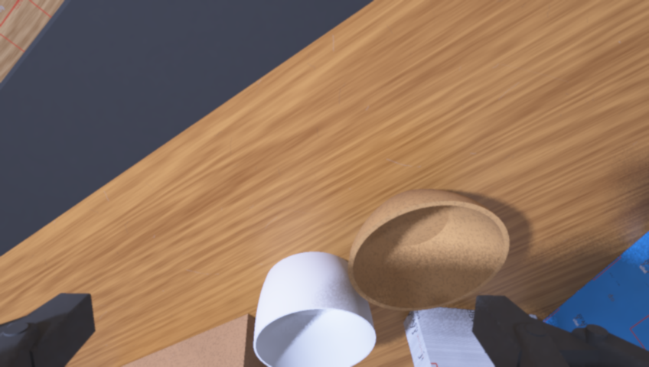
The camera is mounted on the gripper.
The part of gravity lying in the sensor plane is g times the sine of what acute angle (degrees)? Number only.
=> 38
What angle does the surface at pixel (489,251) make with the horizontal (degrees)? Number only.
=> 67
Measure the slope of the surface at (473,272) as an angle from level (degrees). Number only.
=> 68
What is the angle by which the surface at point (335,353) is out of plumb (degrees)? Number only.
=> 2
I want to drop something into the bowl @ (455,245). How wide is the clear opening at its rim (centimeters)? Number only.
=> 8
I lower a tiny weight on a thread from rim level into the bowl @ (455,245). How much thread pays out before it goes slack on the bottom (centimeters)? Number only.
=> 3
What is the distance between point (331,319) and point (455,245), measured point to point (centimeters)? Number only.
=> 11
